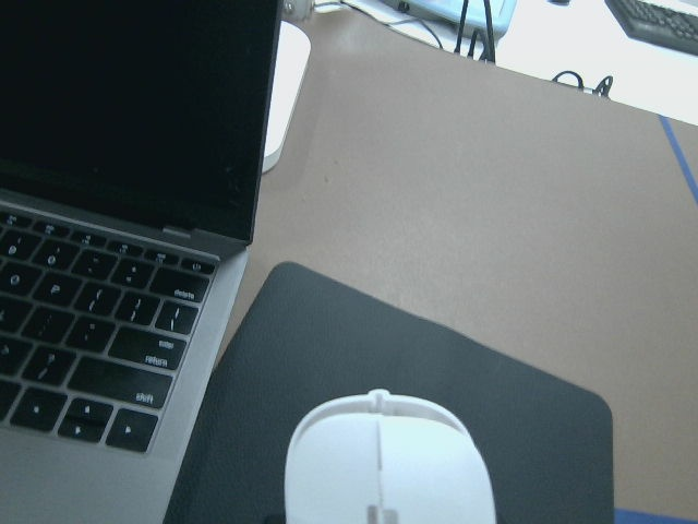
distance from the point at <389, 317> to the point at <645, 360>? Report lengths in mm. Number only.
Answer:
165
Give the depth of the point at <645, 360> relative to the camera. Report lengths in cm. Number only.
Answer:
31
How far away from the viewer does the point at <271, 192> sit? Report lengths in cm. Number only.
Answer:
32
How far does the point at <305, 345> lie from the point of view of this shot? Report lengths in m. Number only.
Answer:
0.26
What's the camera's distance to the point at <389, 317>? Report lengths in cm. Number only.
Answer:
29
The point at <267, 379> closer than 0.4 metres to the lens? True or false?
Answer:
true
